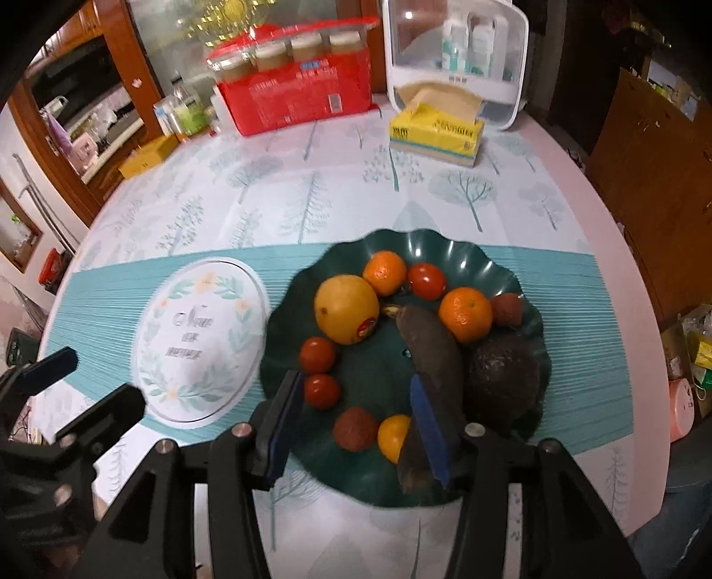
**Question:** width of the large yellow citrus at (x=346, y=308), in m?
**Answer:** I'd estimate 0.051 m.

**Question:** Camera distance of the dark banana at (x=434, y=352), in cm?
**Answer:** Roughly 18.3 cm from the viewpoint.

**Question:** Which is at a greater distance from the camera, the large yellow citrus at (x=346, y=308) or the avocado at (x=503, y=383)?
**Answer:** The large yellow citrus is farther.

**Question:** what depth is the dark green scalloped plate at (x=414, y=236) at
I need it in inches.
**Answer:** 9.9 in, roughly.

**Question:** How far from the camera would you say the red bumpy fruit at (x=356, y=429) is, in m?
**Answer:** Roughly 0.175 m from the viewpoint.

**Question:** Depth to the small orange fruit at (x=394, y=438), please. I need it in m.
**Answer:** 0.168 m.

